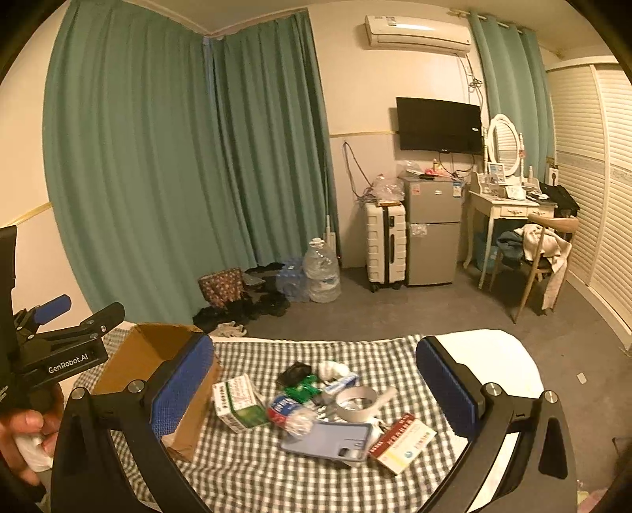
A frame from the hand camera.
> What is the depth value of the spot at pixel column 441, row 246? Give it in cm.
156.4cm
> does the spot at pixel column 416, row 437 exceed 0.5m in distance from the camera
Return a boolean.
false
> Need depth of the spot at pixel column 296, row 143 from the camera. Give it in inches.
70.9in
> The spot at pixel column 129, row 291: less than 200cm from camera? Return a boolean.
true
